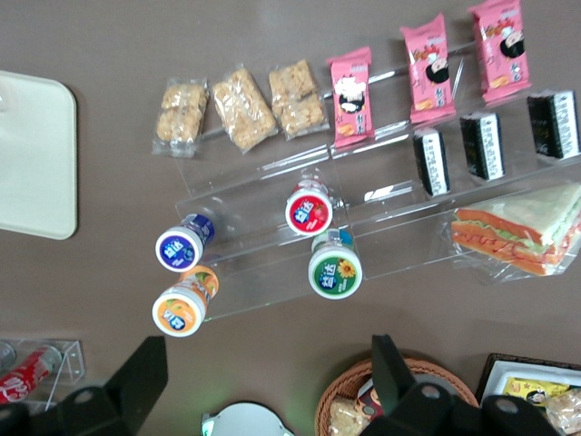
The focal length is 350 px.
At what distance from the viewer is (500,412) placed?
0.283ft

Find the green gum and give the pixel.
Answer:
(336, 271)

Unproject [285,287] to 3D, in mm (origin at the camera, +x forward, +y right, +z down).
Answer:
(620, -16, 122)

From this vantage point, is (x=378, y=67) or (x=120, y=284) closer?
(x=378, y=67)

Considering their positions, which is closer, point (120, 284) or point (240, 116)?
point (240, 116)

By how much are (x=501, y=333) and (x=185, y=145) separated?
62.6 cm

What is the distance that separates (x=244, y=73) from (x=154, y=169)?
0.218 meters

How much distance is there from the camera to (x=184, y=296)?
14.88 inches

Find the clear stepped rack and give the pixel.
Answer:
(273, 218)

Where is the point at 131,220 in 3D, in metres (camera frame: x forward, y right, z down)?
(0.607, -0.284, 0.003)

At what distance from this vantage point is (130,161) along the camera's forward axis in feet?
1.897

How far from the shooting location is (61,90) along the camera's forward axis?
552mm

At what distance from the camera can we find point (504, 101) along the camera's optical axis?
438 mm

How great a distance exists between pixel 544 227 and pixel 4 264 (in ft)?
2.762

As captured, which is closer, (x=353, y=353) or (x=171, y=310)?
(x=171, y=310)

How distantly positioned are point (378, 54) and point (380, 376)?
0.493 metres

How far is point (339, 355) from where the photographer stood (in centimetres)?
65.5

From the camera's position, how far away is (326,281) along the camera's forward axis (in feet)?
1.182

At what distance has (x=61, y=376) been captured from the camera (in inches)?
27.58
